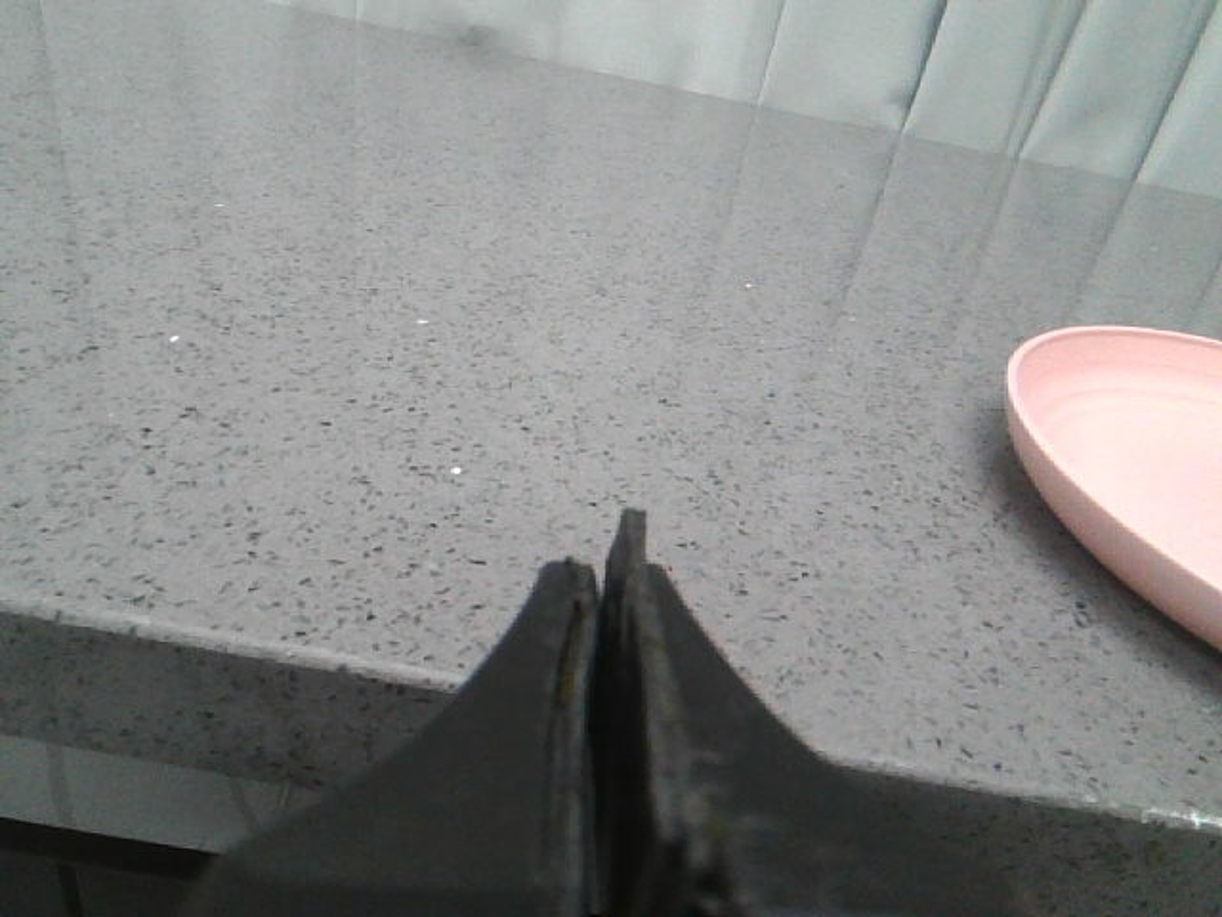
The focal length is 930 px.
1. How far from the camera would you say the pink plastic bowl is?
about 0.327 m
